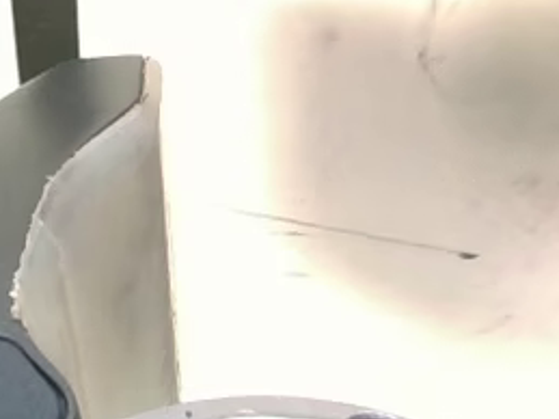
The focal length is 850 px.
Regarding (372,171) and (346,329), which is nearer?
(372,171)

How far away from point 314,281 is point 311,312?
0.01 metres

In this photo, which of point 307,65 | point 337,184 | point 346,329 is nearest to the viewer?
point 307,65

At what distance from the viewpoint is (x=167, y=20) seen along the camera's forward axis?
0.22m

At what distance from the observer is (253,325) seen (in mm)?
290

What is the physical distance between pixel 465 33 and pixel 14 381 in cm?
17.1

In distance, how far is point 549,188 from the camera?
0.788 feet

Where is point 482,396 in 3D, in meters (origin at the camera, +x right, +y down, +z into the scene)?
(0.065, 0.061, 0.294)

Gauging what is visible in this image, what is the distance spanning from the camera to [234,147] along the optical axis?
0.25m

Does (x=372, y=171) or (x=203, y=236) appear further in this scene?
(x=203, y=236)

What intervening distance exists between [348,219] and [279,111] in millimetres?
41

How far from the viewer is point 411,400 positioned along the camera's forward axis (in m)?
0.30

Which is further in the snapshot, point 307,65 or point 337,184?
point 337,184

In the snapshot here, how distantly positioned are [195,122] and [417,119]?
0.202ft

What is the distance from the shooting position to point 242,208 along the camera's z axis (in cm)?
25.9

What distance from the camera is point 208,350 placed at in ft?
0.99

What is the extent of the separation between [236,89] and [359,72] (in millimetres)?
34

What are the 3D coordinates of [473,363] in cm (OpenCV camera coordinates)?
(6.1, 4.9, 28.5)

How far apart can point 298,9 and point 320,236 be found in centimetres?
7.5

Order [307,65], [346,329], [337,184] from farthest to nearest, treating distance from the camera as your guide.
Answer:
[346,329] > [337,184] > [307,65]

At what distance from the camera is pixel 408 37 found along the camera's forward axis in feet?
0.71

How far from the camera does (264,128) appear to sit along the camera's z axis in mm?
240

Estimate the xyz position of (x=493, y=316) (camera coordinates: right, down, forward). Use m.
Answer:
(0.064, 0.032, 0.271)
